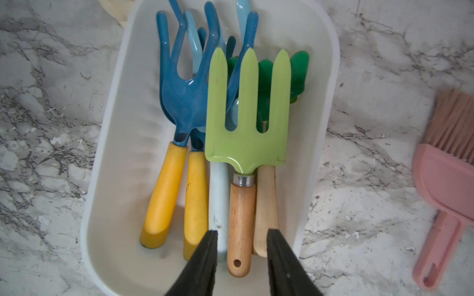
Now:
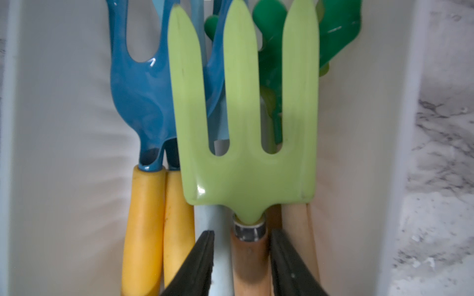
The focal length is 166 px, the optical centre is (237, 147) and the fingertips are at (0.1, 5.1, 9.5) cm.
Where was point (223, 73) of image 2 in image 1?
[237, 86]
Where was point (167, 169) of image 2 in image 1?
[190, 149]
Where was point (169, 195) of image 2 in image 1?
[191, 167]
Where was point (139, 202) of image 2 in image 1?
[169, 164]
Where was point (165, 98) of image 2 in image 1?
[195, 103]
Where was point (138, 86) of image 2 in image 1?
[180, 93]
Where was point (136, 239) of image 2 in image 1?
[162, 190]
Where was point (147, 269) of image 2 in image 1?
[165, 211]
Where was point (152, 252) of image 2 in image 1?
[171, 200]
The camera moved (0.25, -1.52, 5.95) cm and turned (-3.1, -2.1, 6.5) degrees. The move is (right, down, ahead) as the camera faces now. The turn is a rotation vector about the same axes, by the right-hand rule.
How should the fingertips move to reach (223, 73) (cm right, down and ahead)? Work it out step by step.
Match in image 1: (237, 86)
Lens distortion: small, but non-square pixels can throw off triangulation
Depth by eye ≈ 8.3 cm
Right of the camera ≈ -0.7 cm
Down from the camera ≈ -3.5 cm
Offset = (right, down, depth) - fingertips = (-0.7, -3.5, 8.3) - (0.1, 5.1, 9.5) = (-0.8, -8.6, -1.2) cm
Between the fingers? no
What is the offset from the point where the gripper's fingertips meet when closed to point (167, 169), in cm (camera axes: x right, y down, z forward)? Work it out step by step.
Match in image 1: (190, 149)
Lens distortion: small
With the camera's turn undone = (190, 149) rotated by (3.1, 2.1, -6.5) degrees = (197, 145)
Shift in x = 197 - 167 = 30 px
Pixels from centre = 197 - 237 = -40 px
Depth = (focal length · move right - pixels from centre · move ahead) / shift = (166 · 0.25 - (-40) · 5.95) / 30 = (41.5 - (-238)) / 30 = 279.5 / 30 = 9.3 cm
Right of the camera = (x - centre x) · depth / focal length = (167 - 237) · 9.3 / 166 = -3.9 cm
Down from the camera = (y - centre y) · depth / focal length = (169 - 147) · 9.3 / 166 = 1.2 cm
Offset = (right, down, depth) - fingertips = (-3.9, 1.2, 9.3) - (0.1, 5.1, 9.5) = (-4.0, -3.9, -0.2) cm
Between the fingers? no
